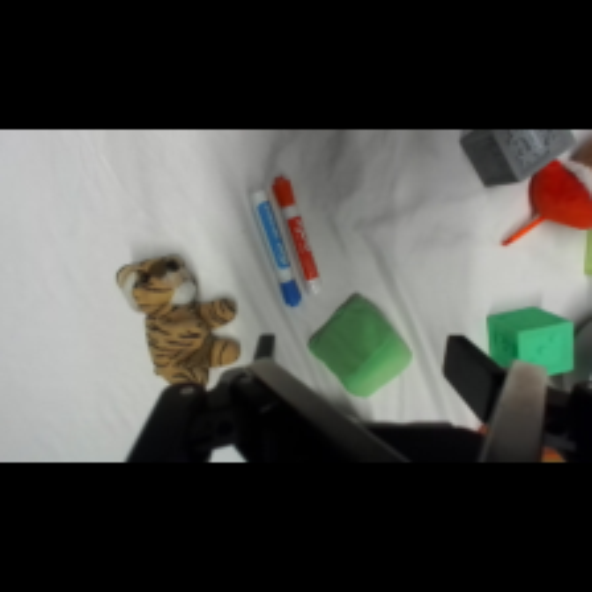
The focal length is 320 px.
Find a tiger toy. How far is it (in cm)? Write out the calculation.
Pixel: (183, 347)
Edges: (161, 259), (208, 369)
Apparent size = √((208 - 161)² + (369 - 259)²) = 120 px
True size ≈ 11.6 cm
Depth = focal length · true size / apparent size = 320 · 11.6 / 120 = 30.9 cm
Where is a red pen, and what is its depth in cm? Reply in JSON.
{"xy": [281, 188], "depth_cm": 31.4}
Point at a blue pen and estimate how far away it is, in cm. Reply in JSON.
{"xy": [262, 212], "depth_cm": 32.1}
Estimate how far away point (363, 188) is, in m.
0.326
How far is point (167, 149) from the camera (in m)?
0.312
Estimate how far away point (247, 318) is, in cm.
35.5
